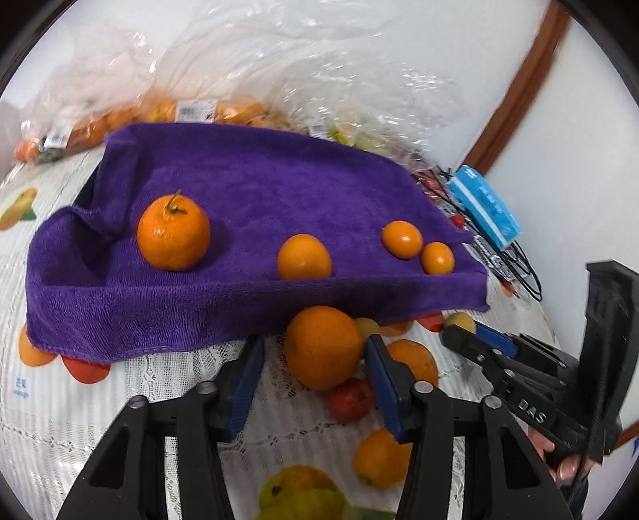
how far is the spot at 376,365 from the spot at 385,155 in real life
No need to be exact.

0.29 m

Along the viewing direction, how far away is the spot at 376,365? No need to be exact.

0.09 m

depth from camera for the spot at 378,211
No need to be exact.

0.25 m

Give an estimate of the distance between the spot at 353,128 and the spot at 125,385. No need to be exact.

0.34 m

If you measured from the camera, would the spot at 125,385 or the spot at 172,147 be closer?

The spot at 125,385

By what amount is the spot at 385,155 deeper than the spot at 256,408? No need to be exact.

0.19 m

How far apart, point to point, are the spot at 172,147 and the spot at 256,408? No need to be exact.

0.24 m

